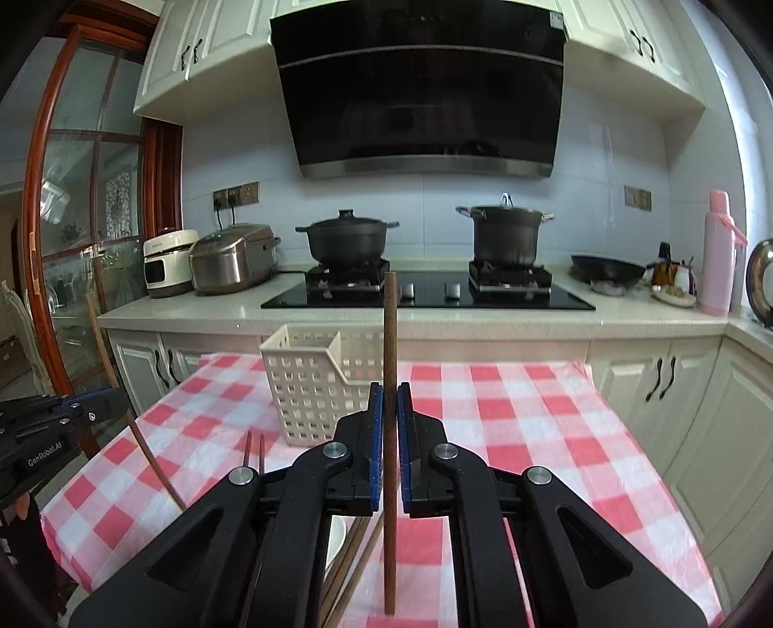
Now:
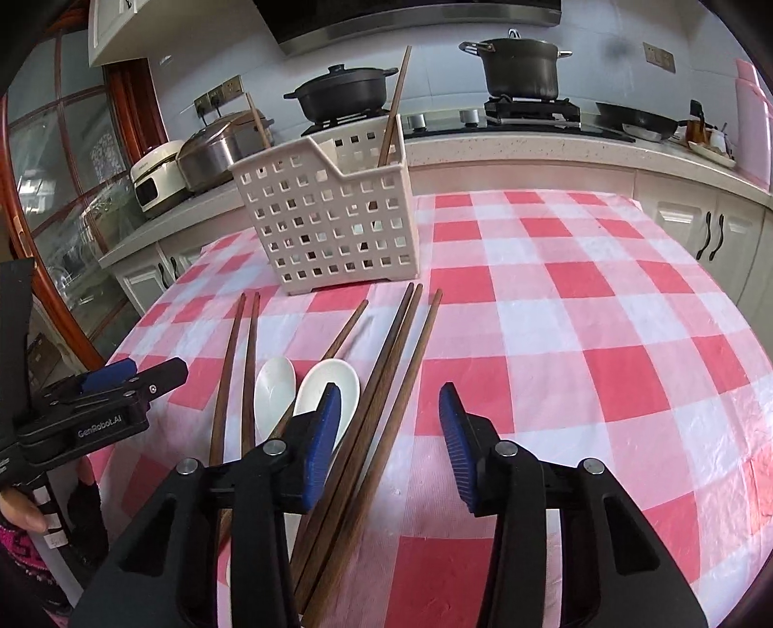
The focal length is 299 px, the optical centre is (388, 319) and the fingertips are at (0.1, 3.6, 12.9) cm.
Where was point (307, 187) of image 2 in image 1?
[319, 382]
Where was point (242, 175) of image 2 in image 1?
[270, 358]
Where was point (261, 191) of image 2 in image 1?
[283, 374]
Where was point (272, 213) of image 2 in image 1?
[288, 391]
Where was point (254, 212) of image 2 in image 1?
[274, 385]
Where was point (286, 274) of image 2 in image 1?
[290, 432]
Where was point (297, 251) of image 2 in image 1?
[302, 420]
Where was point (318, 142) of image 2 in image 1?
[331, 346]
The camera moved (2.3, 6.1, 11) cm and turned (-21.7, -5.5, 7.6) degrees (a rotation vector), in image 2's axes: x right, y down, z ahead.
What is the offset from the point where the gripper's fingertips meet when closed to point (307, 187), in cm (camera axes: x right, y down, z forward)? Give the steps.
In image 1: (319, 382)
Lens distortion: too large to triangulate
Depth by eye ≈ 22.2 cm
Right of the camera ≈ -6.6 cm
Down from the camera ≈ -10.9 cm
Offset = (right, down, depth) − fingertips = (-6.6, -10.9, 22.2) − (0.1, 3.6, 12.9) = (-6.7, -14.5, 9.3) cm
Between the fingers? no
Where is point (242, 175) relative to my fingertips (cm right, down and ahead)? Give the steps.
In image 1: (270, 358)
Lens distortion: too large to triangulate
Depth by eye ≈ 21.6 cm
Right of the camera ≈ -12.7 cm
Down from the camera ≈ -12.6 cm
Offset = (right, down, depth) − fingertips = (-12.7, -12.6, 21.6) − (0.1, 3.6, 12.9) = (-12.8, -16.2, 8.7) cm
Between the fingers? no
